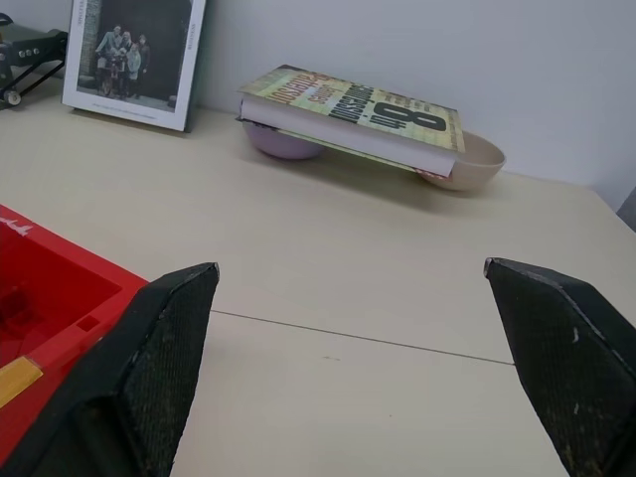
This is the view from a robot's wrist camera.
Prompt: 0.8 metres — is point (101, 112) closer than that to the camera? Yes or no?
Response: yes

Prompt: 0.8 metres — is point (75, 91) closer than that to the camera? Yes or no?
Response: yes

Prompt: 0.6 metres — is point (265, 111) closer than that to the camera? Yes or no?
Response: yes

Prompt: 0.3 metres — is point (49, 111) closer than that to the camera? Yes or no?
Response: no

Prompt: 0.38 metres — is point (411, 368) closer than that to the camera? Yes or no?
Response: yes

Prompt: 1 metre — is point (368, 202) closer than that to the camera? Yes or no?
Response: yes

Prompt: Measure the straight-line distance from point (265, 111) to point (101, 112).
Response: about 0.240 metres

